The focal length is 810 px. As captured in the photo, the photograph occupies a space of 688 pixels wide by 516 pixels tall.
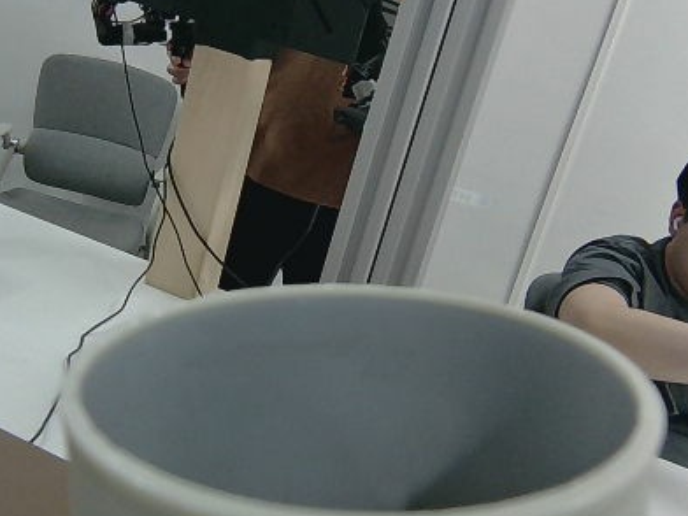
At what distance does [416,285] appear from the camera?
1.708 ft

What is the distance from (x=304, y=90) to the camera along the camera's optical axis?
5.166 feet

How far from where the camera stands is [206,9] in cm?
117.0

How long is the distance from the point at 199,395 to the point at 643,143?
2.332 m

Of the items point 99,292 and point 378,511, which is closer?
point 378,511

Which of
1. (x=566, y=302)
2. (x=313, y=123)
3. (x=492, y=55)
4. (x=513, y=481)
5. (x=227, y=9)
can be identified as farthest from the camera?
(x=313, y=123)

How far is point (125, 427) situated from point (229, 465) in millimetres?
27

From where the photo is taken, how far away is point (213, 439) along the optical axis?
149 mm

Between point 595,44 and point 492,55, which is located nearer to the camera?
point 492,55

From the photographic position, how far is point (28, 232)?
137.2 centimetres

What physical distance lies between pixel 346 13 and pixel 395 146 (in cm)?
66.7

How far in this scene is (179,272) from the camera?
50.49 inches

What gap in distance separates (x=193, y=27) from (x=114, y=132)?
1.463 meters

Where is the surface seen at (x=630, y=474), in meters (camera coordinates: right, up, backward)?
(0.037, -0.028, -0.110)

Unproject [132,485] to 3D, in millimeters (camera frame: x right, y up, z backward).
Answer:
(-25, -26, -94)

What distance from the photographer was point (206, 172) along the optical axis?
1.242 m

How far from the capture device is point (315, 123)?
158.0 cm

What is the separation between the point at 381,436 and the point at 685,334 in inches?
38.90

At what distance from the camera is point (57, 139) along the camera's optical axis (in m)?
2.470

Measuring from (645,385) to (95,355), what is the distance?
0.089m

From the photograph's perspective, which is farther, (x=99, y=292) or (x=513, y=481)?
(x=99, y=292)

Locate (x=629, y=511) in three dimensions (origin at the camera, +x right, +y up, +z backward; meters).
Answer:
(0.036, -0.032, -0.109)

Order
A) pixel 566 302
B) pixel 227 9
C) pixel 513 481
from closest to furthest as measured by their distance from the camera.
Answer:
pixel 513 481
pixel 227 9
pixel 566 302
